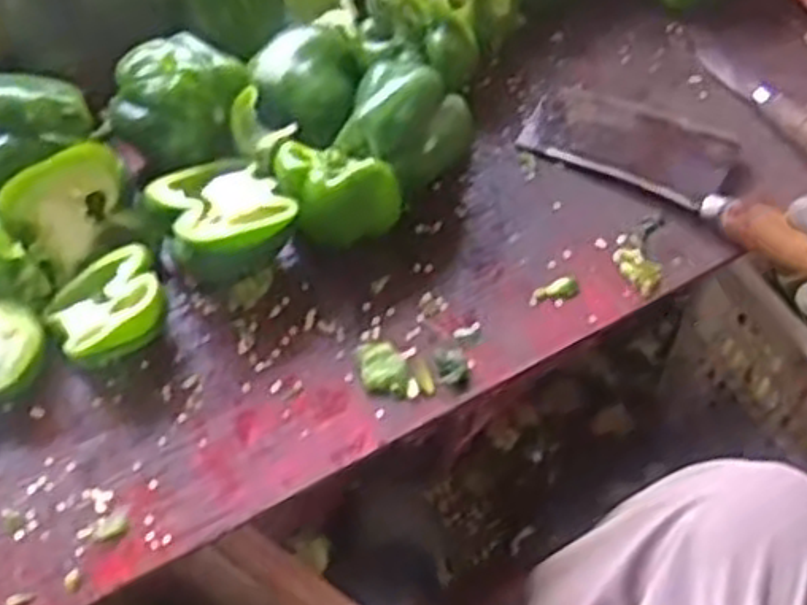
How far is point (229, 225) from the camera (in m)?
0.632
